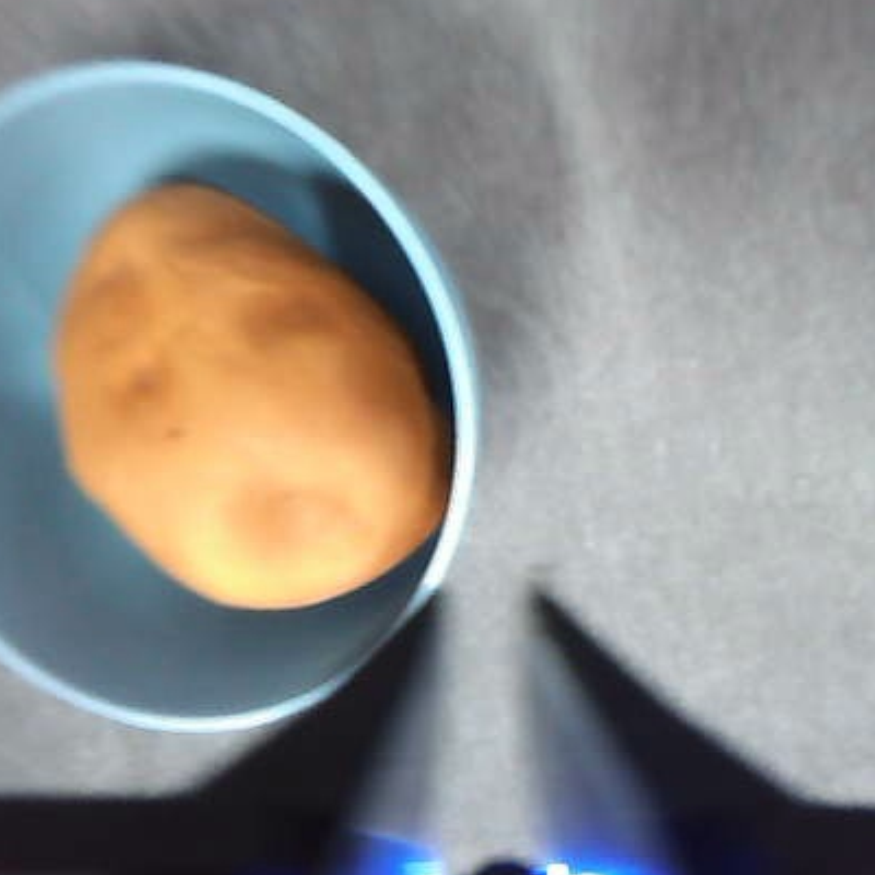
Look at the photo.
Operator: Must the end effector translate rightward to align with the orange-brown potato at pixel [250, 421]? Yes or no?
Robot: No.
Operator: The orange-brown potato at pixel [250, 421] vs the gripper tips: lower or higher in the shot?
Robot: Higher.
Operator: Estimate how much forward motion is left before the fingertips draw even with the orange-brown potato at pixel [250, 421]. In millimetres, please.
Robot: 34 millimetres.
